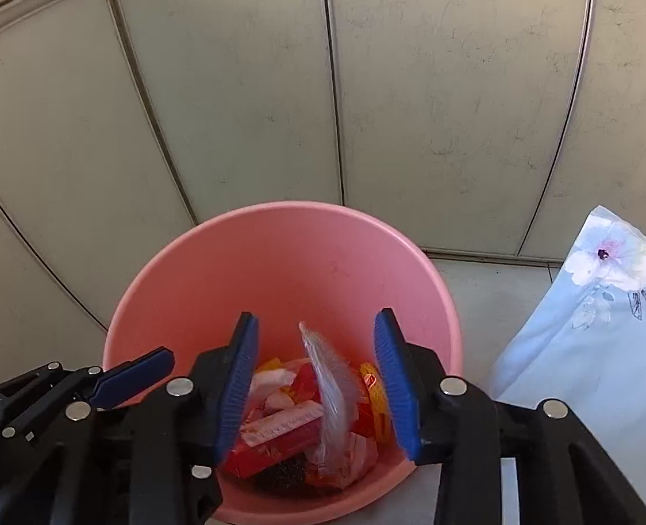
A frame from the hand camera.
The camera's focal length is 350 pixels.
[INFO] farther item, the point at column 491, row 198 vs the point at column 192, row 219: the point at column 192, row 219
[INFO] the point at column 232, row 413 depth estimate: 80 millimeters
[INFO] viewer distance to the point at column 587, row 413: 153 millimeters
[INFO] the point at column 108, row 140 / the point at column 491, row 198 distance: 723 millimeters
